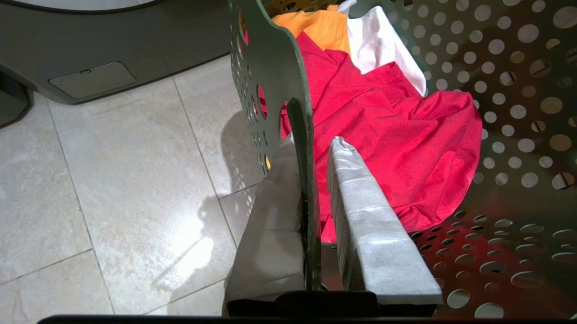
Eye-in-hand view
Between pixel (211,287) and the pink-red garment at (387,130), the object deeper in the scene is pixel (211,287).
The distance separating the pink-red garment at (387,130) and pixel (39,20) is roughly 65 centimeters.
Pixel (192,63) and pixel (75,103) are 35 centimeters apart.
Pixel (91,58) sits 69 centimeters from the camera.
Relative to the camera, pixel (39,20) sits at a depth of 54 centimeters.
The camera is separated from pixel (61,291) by 78 centimeters.
